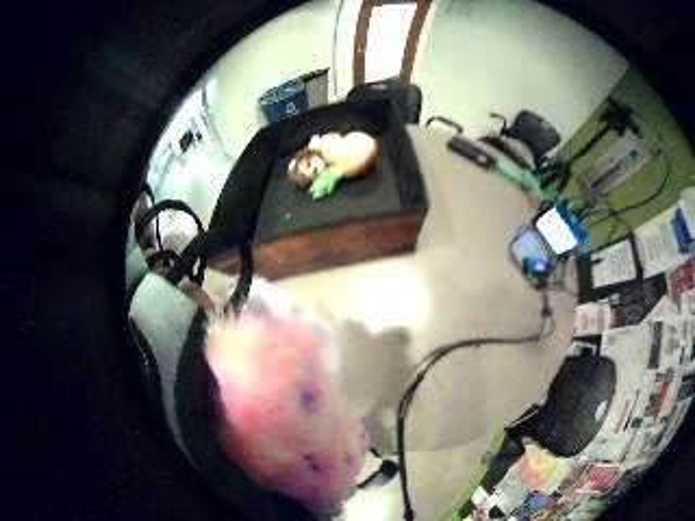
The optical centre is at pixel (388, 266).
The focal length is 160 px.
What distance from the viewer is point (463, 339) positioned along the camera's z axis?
265 millimetres

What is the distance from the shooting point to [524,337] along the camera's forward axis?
0.851 ft
